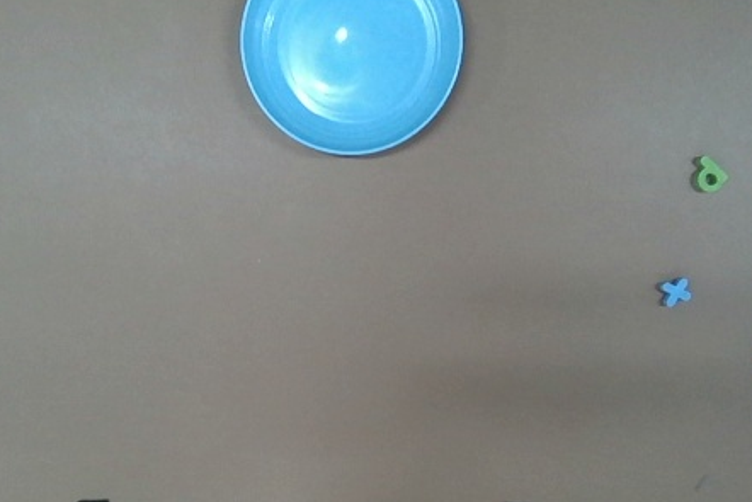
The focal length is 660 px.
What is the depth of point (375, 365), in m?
0.655
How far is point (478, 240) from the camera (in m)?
0.635
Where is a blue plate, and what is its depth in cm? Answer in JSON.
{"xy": [351, 39], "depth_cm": 60.5}
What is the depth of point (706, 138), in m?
0.617
